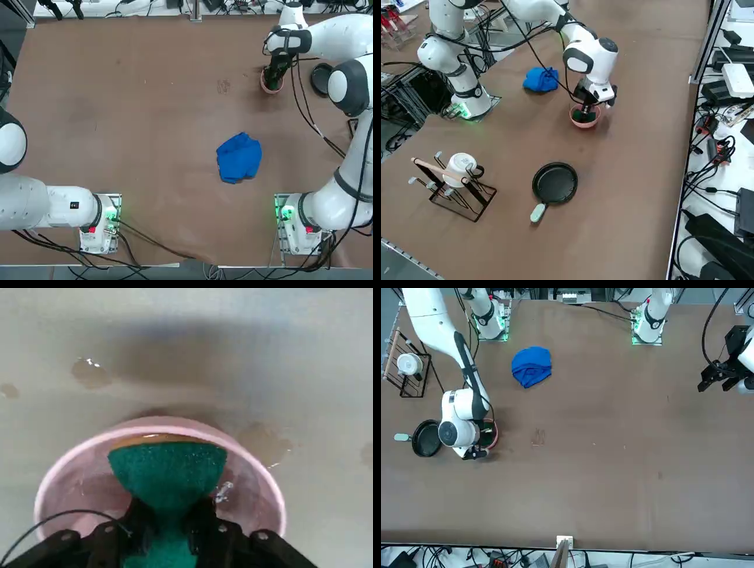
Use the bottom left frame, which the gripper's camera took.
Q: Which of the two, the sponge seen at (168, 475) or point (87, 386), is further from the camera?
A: Point (87, 386), by depth.
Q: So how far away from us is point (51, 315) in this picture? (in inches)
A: Estimated at 5.0 inches.
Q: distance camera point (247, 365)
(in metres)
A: Estimated at 0.138 metres.
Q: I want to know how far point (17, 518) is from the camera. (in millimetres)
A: 195 millimetres from the camera.
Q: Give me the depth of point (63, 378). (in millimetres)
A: Depth: 142 millimetres.
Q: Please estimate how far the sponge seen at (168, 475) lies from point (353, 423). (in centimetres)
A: Looks like 13.1 centimetres.
